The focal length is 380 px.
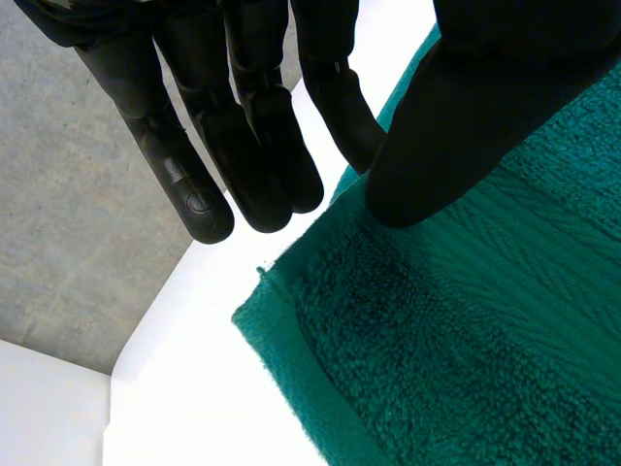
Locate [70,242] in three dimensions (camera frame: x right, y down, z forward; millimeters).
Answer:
(-377, 9, 591)

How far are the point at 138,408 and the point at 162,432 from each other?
100 mm

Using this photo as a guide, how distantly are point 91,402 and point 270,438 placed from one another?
1.378 ft

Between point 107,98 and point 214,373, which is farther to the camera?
point 107,98

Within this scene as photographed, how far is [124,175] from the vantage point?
1.988 feet

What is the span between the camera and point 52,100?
0.545 m

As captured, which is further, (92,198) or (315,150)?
(92,198)

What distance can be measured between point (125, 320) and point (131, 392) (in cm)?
17.9

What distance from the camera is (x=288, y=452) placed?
0.806 ft

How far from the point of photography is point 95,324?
63.0cm

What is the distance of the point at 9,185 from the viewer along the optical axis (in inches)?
21.33

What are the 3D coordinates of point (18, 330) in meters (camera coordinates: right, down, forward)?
(-0.452, 0.146, 0.583)

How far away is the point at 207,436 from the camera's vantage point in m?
0.308

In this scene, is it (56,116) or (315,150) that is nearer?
(315,150)

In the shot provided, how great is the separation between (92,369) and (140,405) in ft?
0.820

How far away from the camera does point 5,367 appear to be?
0.519m

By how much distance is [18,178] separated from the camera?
0.545 metres

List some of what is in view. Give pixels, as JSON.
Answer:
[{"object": "towel", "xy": [466, 331]}]
